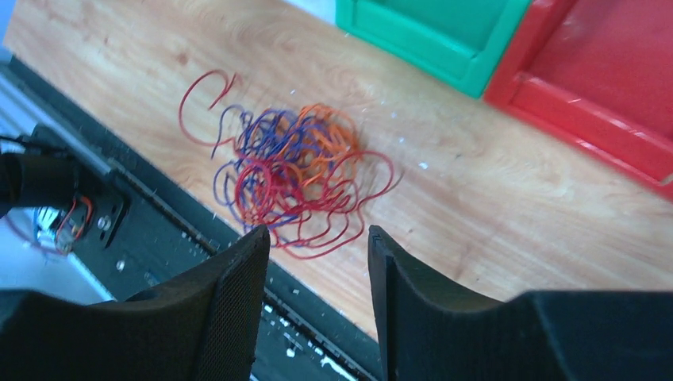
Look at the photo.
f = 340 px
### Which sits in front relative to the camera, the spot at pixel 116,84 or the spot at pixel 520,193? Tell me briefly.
The spot at pixel 520,193, it seems.

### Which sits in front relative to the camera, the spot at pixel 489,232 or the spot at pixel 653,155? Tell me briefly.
The spot at pixel 653,155, it seems.

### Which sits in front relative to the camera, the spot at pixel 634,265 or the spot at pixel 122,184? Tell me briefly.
The spot at pixel 634,265, it seems.

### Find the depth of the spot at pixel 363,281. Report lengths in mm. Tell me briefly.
Approximately 274 millimeters.

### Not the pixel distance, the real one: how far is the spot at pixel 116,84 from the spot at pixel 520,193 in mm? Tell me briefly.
Somewhere around 436 millimeters.

